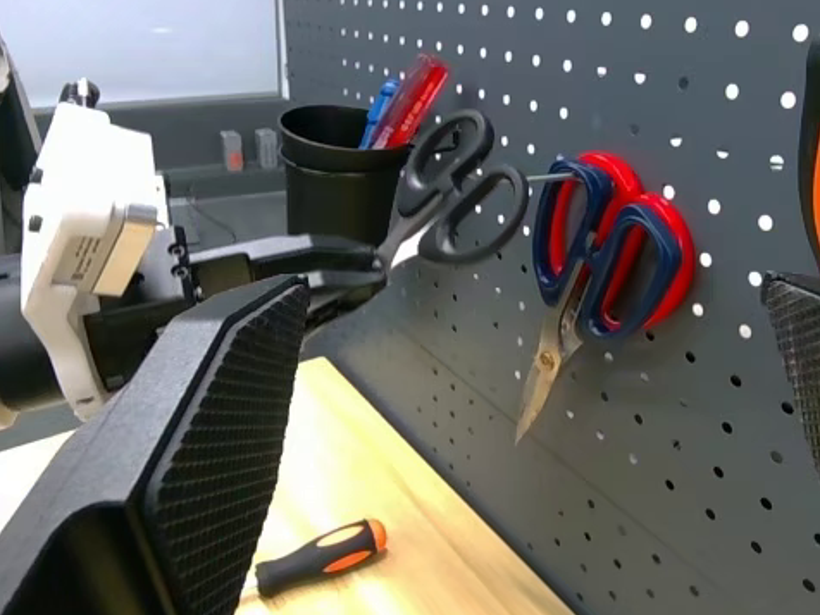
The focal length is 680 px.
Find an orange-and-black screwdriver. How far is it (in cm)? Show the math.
Position in the image: (323, 559)
Endpoints: (257, 584), (385, 533)
Size in pixels = √((385 - 257)² + (584 - 533)²) = 138 px
Actual size ≈ 8.5 cm
Distance = focal length × actual size / size in pixels = 680 × 8.5 / 138 = 41.9 cm
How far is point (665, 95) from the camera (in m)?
0.284
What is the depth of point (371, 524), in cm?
45.5
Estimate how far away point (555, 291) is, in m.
0.335
